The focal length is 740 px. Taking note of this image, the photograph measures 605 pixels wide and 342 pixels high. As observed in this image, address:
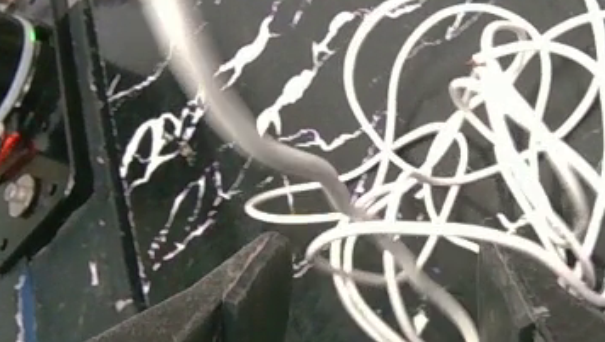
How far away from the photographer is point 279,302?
0.455ft

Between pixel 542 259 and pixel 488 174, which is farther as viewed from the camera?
pixel 488 174

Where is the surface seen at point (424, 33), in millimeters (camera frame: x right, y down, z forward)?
(36, -41, 215)

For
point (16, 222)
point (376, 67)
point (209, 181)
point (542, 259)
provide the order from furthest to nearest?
point (16, 222) > point (209, 181) > point (376, 67) > point (542, 259)

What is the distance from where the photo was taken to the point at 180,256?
0.267 metres

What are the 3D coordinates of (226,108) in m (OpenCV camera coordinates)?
(-0.026, -0.023, 0.271)

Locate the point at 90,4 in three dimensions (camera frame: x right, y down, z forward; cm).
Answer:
(-10.4, -8.4, 38.7)

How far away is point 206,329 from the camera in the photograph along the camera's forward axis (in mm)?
96

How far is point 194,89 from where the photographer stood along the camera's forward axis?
0.293 meters

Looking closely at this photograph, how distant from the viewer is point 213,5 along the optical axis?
11.92 inches

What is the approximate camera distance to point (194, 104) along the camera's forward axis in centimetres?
29.0

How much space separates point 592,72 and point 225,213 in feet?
0.437

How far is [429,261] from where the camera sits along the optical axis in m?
0.189

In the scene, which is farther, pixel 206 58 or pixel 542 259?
pixel 206 58

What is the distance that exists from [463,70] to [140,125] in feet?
0.517

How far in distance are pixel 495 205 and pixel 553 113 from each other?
0.027m

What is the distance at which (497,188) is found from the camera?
18.0 cm

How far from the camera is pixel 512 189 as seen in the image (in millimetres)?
177

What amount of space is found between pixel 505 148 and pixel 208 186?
12.0cm

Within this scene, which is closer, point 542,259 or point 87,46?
point 542,259

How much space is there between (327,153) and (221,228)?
0.049 metres

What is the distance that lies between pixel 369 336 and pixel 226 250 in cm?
7.0

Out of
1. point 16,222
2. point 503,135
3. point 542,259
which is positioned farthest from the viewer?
point 16,222
